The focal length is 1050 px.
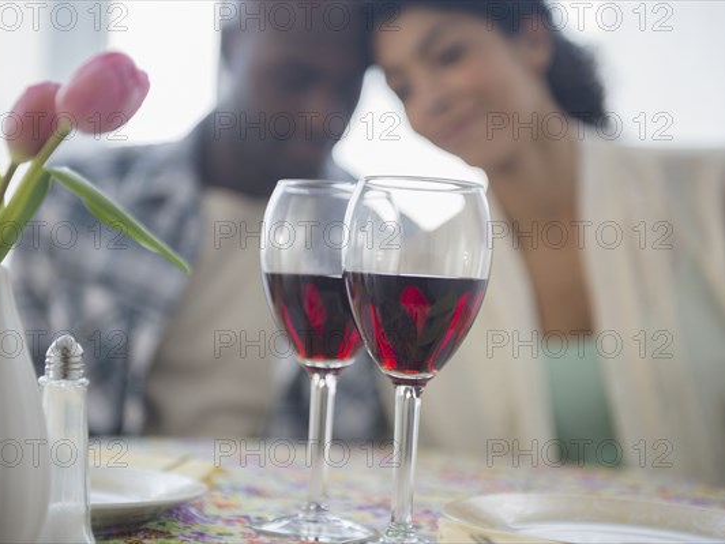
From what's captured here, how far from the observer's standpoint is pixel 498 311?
207 cm

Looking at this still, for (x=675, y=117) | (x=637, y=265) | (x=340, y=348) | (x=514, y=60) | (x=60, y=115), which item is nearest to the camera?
(x=60, y=115)

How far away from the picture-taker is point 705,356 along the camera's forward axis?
2.00m

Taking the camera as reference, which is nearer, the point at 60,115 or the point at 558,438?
the point at 60,115

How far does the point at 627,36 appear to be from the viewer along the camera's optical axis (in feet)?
9.62

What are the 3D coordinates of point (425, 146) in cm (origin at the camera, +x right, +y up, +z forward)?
(14, 29, 240)

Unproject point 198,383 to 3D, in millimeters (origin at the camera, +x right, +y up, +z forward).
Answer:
(-331, -225, 2113)

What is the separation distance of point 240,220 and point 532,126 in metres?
0.69

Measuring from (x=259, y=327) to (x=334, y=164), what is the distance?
0.41m

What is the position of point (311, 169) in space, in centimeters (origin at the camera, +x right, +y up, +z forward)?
(-11, 23, 233)

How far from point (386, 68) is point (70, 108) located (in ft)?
5.80

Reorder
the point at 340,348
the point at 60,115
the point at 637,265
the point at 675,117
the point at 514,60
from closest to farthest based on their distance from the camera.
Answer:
the point at 60,115
the point at 340,348
the point at 637,265
the point at 514,60
the point at 675,117

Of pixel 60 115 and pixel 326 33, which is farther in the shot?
pixel 326 33

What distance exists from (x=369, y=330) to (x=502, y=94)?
5.83ft

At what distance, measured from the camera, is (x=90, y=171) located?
85.9 inches

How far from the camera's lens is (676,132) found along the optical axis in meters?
2.97

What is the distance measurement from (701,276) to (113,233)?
1.16 metres

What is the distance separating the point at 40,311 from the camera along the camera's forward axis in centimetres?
209

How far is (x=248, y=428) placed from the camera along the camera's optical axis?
2.11 m

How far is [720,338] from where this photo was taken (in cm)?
201

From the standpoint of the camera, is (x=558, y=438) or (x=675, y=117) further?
(x=675, y=117)

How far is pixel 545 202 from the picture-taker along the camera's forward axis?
238 cm

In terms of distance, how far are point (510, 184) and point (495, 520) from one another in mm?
1770
